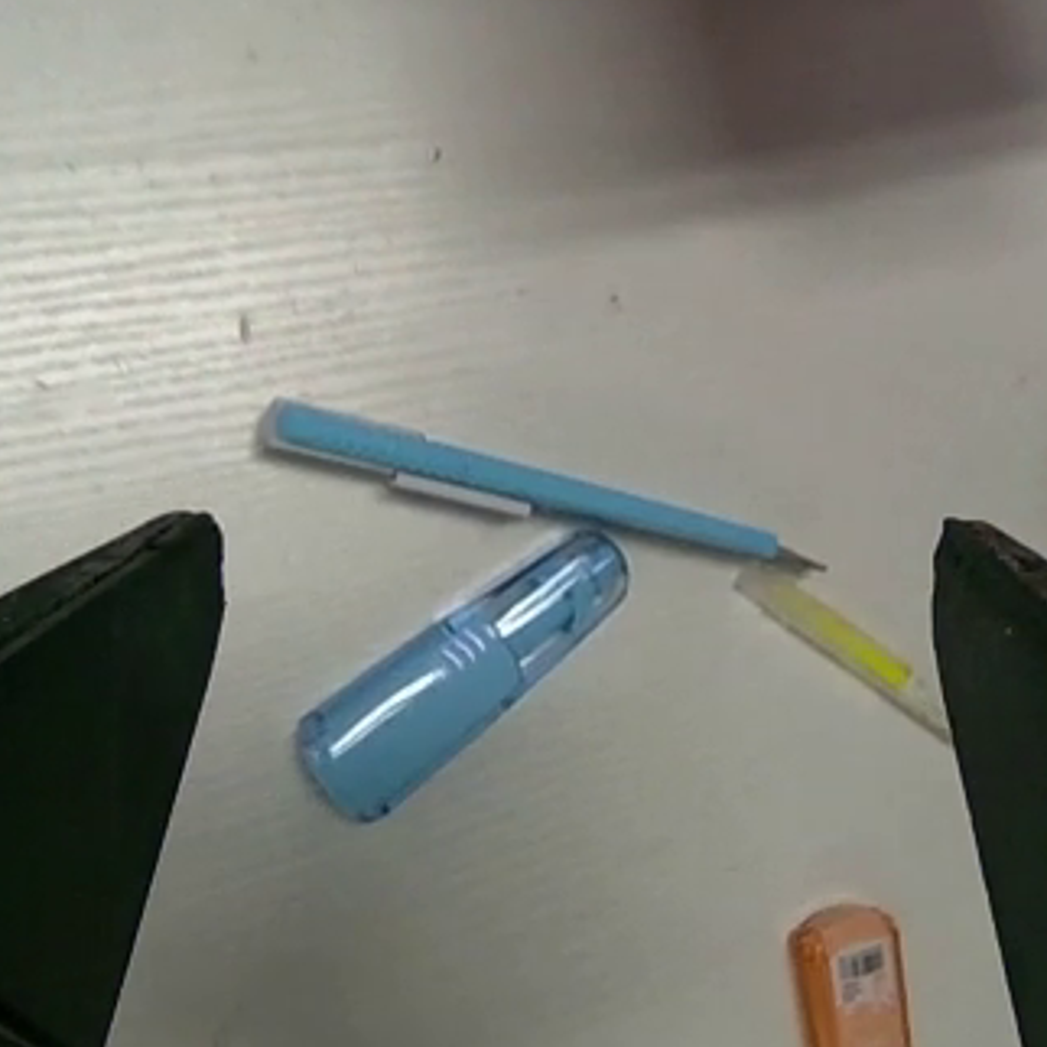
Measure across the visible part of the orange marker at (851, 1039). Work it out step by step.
Real span ≈ 2.6 cm
Endpoints: (805, 1045), (908, 1033)
Apparent span = sqrt((908 - 805)^2 + (1045 - 1033)^2) = 104 px
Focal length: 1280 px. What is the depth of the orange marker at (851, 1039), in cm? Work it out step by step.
Depth = focal length * real span / apparent span = 1280 * 2.6 / 104 = 32.0 cm
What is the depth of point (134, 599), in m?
0.124
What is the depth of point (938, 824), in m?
0.343
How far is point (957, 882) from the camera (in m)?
0.343
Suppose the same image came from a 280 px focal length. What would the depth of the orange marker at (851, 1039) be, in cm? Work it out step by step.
Depth = focal length * real span / apparent span = 280 * 2.6 / 104 = 7.0 cm
